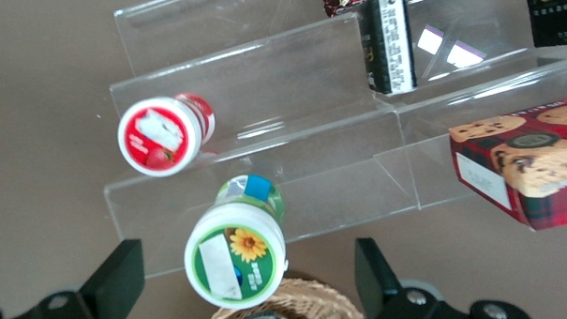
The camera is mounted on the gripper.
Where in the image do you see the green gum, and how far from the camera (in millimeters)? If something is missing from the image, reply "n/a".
(236, 253), 190 millimetres
